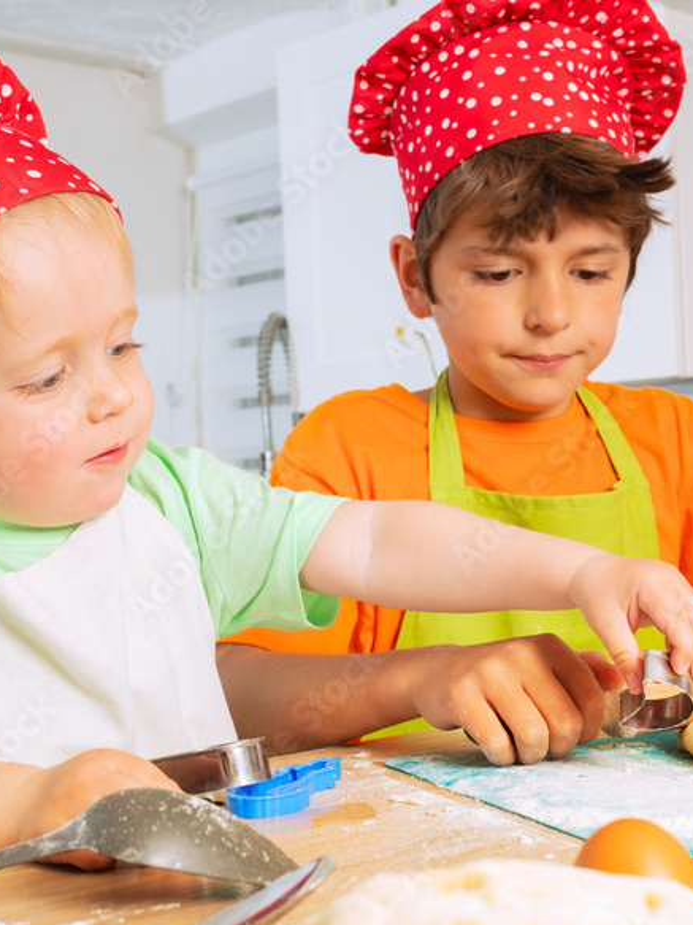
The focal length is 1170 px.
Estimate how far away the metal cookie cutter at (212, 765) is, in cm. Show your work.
Edge pixels: (153, 763), (264, 740)
Actual size across the view ≈ 7.1 cm
Size in pixels = √((264 − 153)² + (763 − 740)²) = 113 px
Distance from the camera = focal length × actual size / size in pixels = 1170 × 7.1 / 113 = 73.5 cm
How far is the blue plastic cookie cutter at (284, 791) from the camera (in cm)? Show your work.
Edge pixels: (227, 802), (339, 777)
Actual size across the view ≈ 7.0 cm
Size in pixels = √((339 − 227)² + (802 − 777)²) = 115 px
Distance from the camera = focal length × actual size / size in pixels = 1170 × 7.0 / 115 = 71.2 cm
